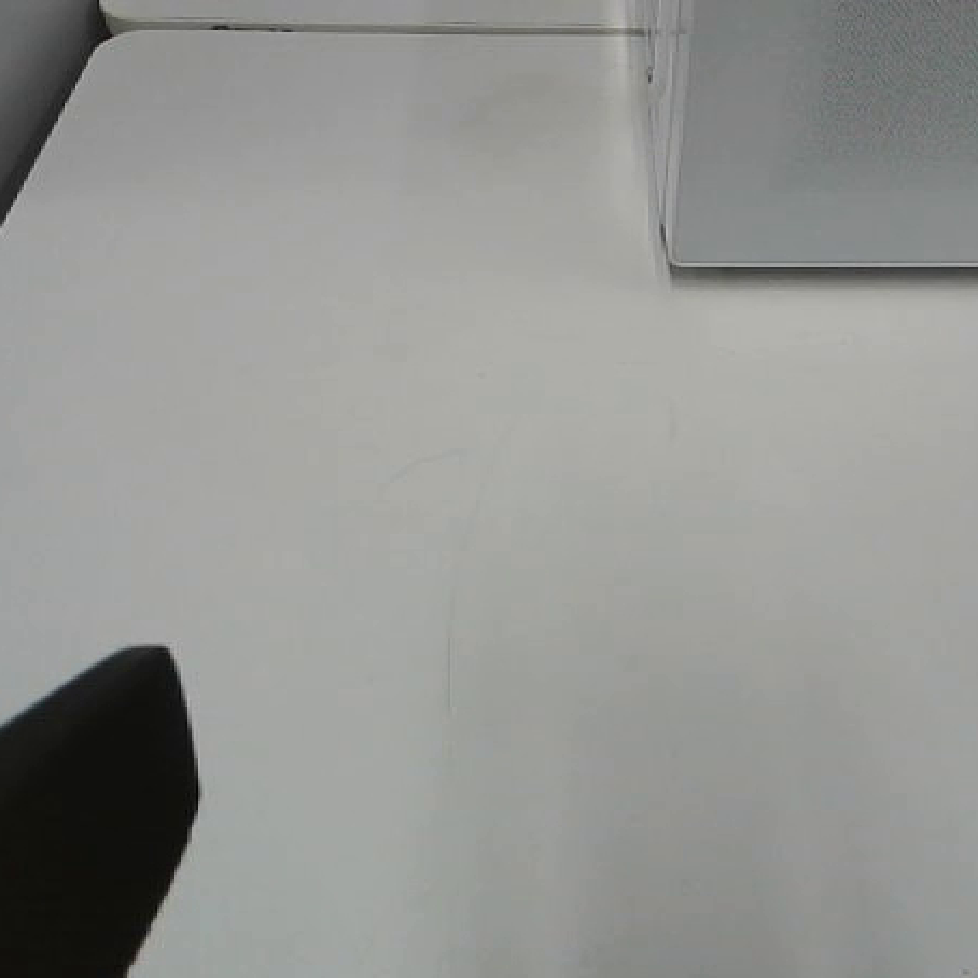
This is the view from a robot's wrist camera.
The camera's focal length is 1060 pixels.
<question>In the direction the gripper is pointing, how far off is the microwave at pixel column 832, row 130? Measure in millimeters. Reply in plain English.</question>
<answer>Depth-wise, along the approach, the microwave at pixel column 832, row 130 lies in front of the fingers by 391 millimeters.</answer>
<question>What translation, sideways and vertical only, points the jaws at the microwave at pixel column 832, row 130? Measure in millimeters. Reply in plain English.</question>
<answer>Before approaching the microwave at pixel column 832, row 130, the arm must first move 104 millimeters right and 45 millimeters up.</answer>
